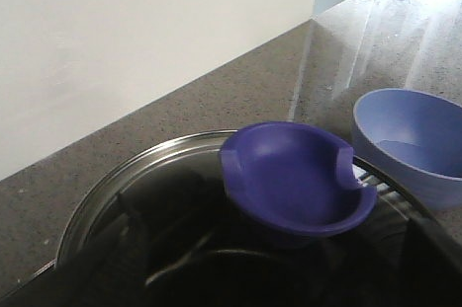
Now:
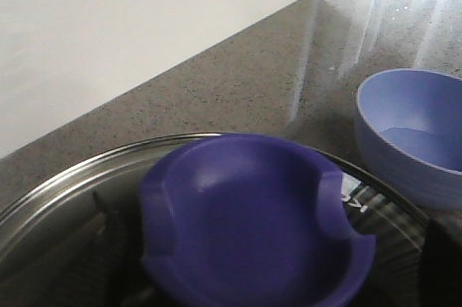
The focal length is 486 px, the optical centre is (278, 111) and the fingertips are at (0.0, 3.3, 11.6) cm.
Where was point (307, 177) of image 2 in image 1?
[329, 150]
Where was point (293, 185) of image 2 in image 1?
[317, 155]
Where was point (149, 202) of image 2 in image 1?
[226, 162]
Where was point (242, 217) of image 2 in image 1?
[283, 174]
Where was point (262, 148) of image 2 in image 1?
[297, 132]
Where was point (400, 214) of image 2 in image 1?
[392, 192]
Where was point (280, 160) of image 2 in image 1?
[310, 139]
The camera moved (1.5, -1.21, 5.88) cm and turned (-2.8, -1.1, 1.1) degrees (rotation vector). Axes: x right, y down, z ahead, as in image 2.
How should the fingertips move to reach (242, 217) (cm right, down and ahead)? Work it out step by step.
In image 1: (283, 174)
Lens distortion: small
Without the rotation = (283, 174) rotated by (2.8, 1.1, -1.1) degrees = (293, 150)
Shift in y = 150 - 217 = -67 px
Pixels from centre = 150 - 111 = 39 px
Depth = (focal length * move down - pixels from centre * move ahead) / shift = (486 * (-1.21) - 39 * 5.88) / (-67) = (-588.06 - 229.32) / (-67) = -817.38 / (-67) = 12.2 cm
Right of the camera = (x - centre x) * depth / focal length = (242 - 278) * 12.2 / 486 = -0.9 cm
Down from the camera = (y - centre y) * depth / focal length = (217 - 111) * 12.2 / 486 = 2.7 cm
From the fingertips = (right, down, depth) - fingertips = (-0.9, 2.7, 12.2) - (0.0, 3.3, 11.6) = (-0.9, -0.6, 0.6) cm
Between the fingers? maybe
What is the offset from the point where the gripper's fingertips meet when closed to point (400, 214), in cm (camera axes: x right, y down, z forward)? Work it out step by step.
In image 1: (392, 192)
Lens distortion: small
Without the rotation = (392, 192) rotated by (2.8, 1.1, -1.1) degrees = (402, 166)
Shift in y = 166 - 214 = -48 px
Pixels from centre = 166 - 111 = 55 px
Depth = (focal length * move down - pixels from centre * move ahead) / shift = (486 * (-1.21) - 55 * 5.88) / (-48) = (-588.06 - 323.4) / (-48) = -911.46 / (-48) = 19.0 cm
Right of the camera = (x - centre x) * depth / focal length = (400 - 278) * 19.0 / 486 = 4.8 cm
Down from the camera = (y - centre y) * depth / focal length = (214 - 111) * 19.0 / 486 = 4.0 cm
From the fingertips = (right, down, depth) - fingertips = (4.8, 4.0, 19.0) - (0.0, 3.3, 11.6) = (4.8, 0.7, 7.4) cm
Between the fingers? no
